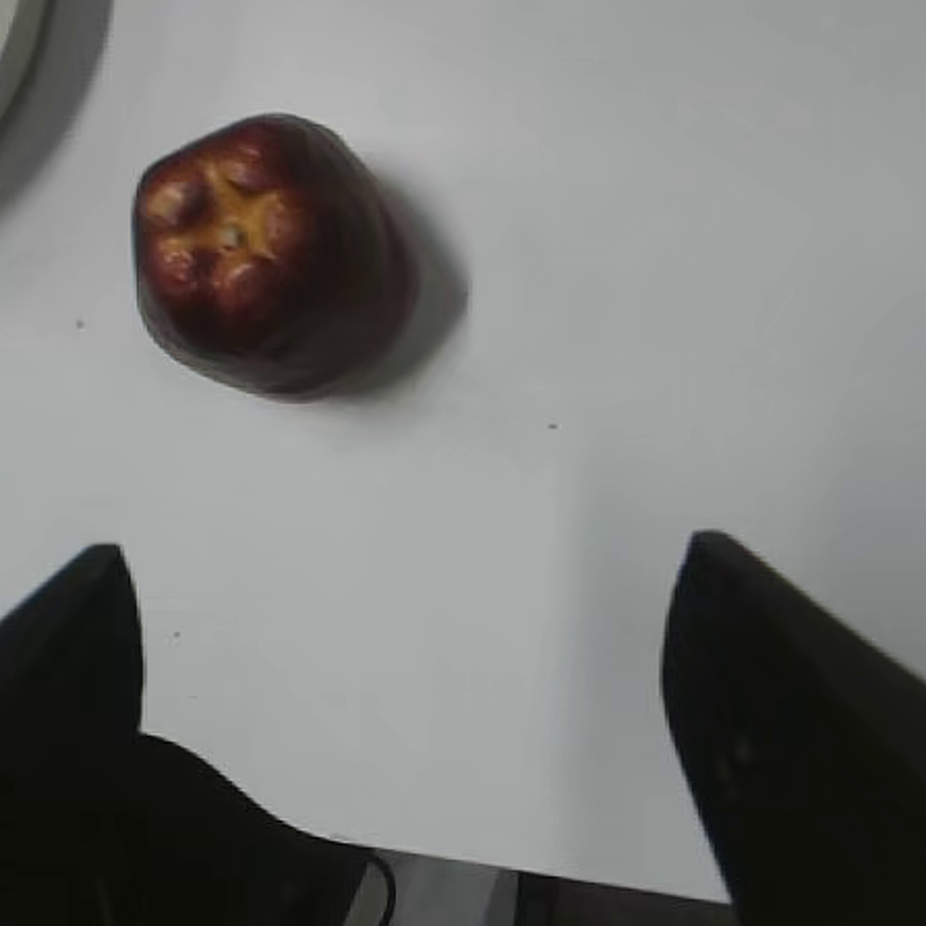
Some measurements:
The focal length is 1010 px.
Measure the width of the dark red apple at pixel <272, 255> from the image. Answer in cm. approximately 6.8 centimetres
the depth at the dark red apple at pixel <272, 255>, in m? approximately 0.232 metres
